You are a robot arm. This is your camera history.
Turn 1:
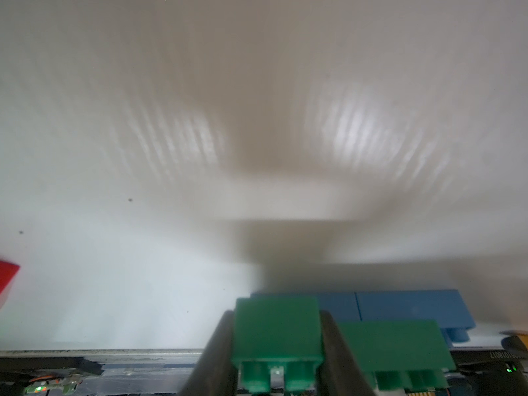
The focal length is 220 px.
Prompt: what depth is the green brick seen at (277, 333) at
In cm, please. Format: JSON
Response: {"estimate_cm": 7.3}

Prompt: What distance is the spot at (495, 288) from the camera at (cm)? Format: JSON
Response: {"estimate_cm": 12.2}

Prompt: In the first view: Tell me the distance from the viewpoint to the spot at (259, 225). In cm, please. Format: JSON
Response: {"estimate_cm": 8.2}

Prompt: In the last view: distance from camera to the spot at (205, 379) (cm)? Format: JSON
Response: {"estimate_cm": 6.2}

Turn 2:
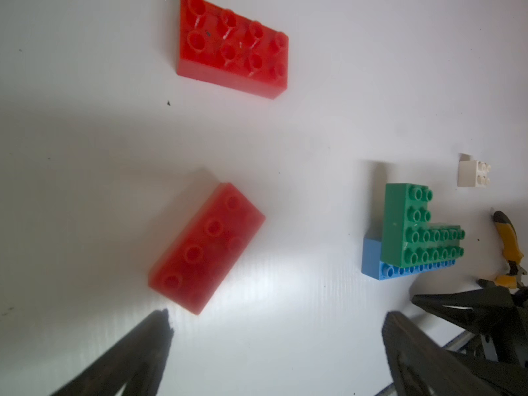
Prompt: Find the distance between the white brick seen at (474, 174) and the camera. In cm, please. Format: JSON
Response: {"estimate_cm": 25.9}

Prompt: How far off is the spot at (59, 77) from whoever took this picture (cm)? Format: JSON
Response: {"estimate_cm": 11.1}

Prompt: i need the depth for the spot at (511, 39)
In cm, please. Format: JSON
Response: {"estimate_cm": 32.9}

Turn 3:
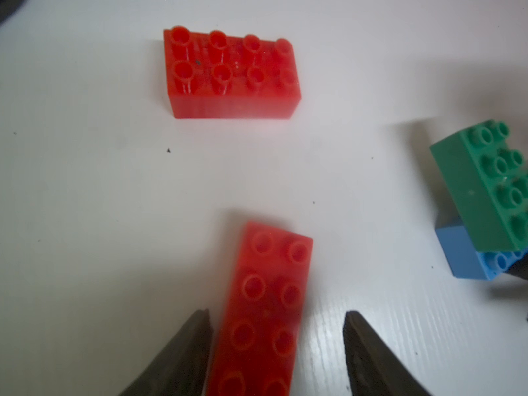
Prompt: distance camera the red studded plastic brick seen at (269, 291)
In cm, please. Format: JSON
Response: {"estimate_cm": 8.8}

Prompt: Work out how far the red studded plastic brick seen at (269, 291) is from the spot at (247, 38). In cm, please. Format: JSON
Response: {"estimate_cm": 10.9}

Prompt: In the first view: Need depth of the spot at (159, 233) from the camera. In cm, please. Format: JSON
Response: {"estimate_cm": 8.6}

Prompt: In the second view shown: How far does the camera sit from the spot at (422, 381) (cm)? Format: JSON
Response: {"estimate_cm": 7.1}

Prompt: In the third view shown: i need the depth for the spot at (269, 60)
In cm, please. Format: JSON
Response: {"estimate_cm": 11.1}

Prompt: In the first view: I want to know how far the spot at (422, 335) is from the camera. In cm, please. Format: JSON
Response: {"estimate_cm": 9.5}

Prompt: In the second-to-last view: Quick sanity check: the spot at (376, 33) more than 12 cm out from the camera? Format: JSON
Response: {"estimate": true}

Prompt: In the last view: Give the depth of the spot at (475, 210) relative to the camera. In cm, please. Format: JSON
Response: {"estimate_cm": 11.5}

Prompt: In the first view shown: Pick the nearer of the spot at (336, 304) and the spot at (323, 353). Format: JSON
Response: {"estimate": "spot at (323, 353)"}

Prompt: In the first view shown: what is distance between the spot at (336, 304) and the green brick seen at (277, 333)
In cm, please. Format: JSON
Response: {"estimate_cm": 5.9}

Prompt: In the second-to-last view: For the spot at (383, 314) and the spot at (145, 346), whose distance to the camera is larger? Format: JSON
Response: {"estimate": "spot at (383, 314)"}

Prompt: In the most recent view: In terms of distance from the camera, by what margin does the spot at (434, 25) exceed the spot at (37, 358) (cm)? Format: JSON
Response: {"estimate_cm": 8.9}

